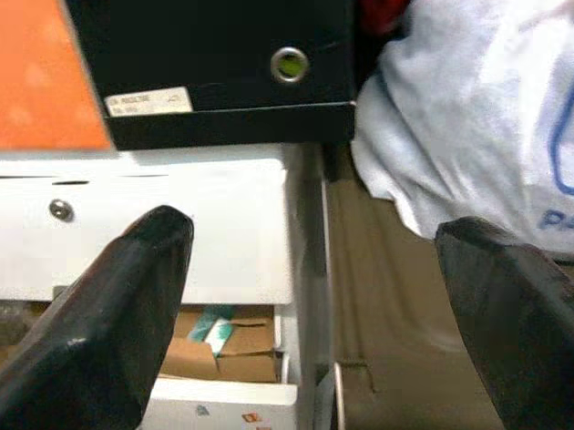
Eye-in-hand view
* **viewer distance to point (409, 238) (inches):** 11
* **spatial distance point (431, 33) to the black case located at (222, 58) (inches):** 6
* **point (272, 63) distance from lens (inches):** 10
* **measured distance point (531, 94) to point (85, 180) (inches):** 14
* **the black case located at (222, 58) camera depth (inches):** 10
